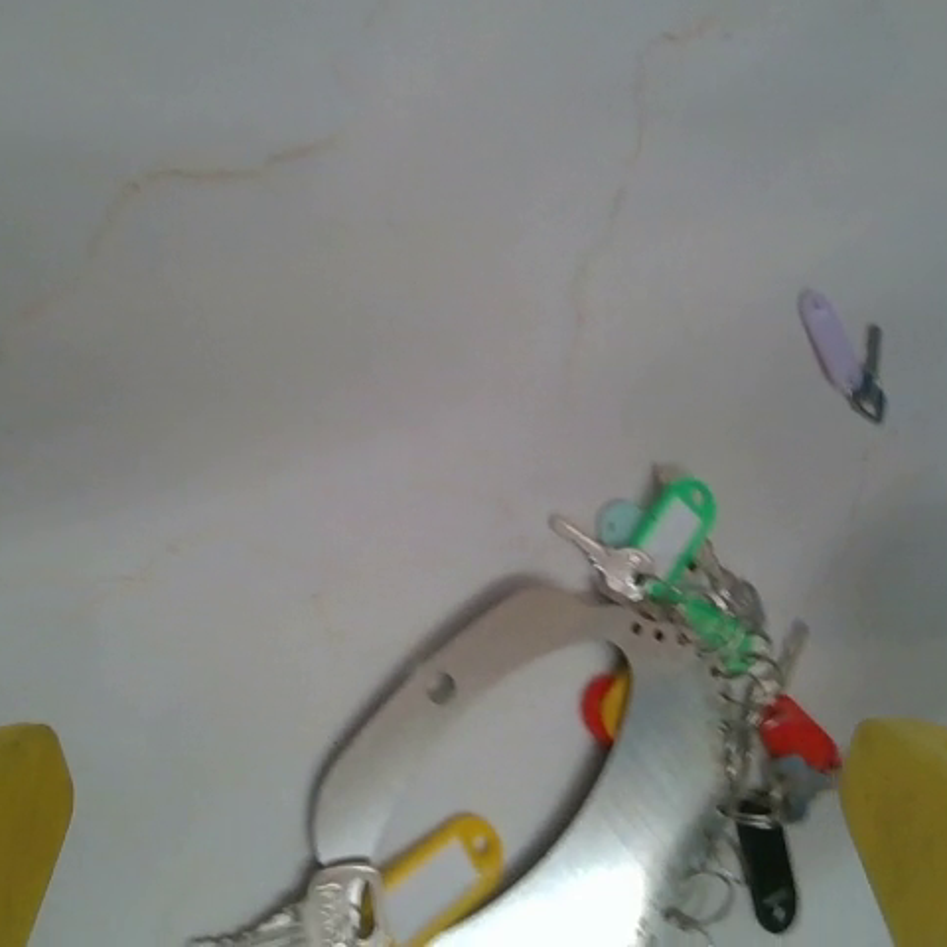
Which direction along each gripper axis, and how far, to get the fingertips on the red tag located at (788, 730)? 12.7 centimetres right, 13.9 centimetres down, 14.9 centimetres forward.
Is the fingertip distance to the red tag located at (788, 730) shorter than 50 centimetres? Yes.
